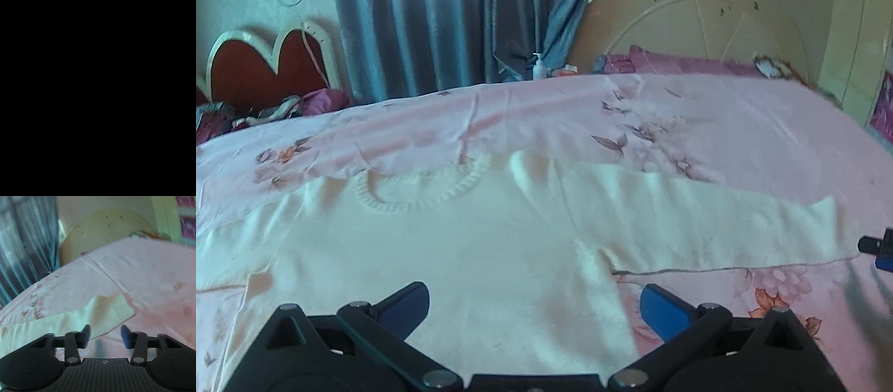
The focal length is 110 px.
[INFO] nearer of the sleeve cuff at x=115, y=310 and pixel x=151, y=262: the sleeve cuff at x=115, y=310
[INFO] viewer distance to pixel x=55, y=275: 0.530m
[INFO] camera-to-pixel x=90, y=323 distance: 0.213m
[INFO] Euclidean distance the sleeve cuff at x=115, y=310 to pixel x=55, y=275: 0.415m
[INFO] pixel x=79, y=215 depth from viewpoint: 1.320m
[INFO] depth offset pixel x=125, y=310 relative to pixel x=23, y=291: -0.312m
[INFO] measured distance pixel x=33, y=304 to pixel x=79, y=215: 1.499m
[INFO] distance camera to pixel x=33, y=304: 0.389m
